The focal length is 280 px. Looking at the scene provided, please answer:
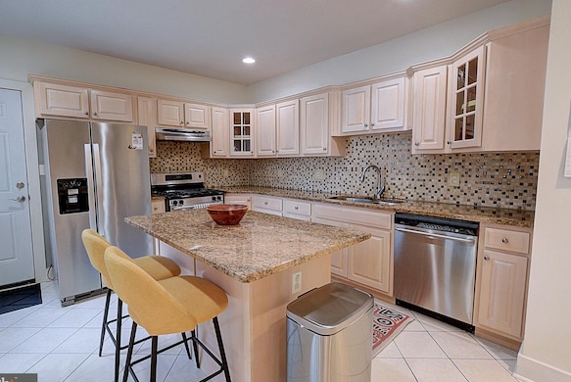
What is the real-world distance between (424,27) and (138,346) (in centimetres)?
371

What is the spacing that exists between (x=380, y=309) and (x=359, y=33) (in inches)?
105

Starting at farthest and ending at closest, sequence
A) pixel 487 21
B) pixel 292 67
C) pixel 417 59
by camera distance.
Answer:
pixel 292 67 → pixel 417 59 → pixel 487 21

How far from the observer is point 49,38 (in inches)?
113

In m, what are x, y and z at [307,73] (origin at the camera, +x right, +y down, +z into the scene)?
(0.29, -1.62, 3.87)

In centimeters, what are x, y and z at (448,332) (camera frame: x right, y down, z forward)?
(127, 111, 224)

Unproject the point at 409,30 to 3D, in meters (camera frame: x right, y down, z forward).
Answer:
(1.23, -1.59, 2.78)

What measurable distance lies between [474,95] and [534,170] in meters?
0.76

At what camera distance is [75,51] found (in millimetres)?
3149

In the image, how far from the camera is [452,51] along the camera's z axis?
2.60 m

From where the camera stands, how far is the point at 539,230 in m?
1.66

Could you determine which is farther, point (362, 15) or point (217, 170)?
point (217, 170)

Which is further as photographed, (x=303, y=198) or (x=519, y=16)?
(x=303, y=198)

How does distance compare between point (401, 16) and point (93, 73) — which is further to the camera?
point (93, 73)

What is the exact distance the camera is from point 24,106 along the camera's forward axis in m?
2.96

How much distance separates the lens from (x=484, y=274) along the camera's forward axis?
6.74ft

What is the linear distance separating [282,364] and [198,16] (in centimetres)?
273

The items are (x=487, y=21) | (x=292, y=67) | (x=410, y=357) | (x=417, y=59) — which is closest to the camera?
(x=410, y=357)

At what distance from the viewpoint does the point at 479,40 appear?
2.04m

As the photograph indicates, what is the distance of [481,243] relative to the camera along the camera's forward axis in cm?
205

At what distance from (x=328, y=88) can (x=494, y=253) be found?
7.45 feet

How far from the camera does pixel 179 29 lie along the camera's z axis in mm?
2701

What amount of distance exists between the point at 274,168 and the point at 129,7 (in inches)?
109
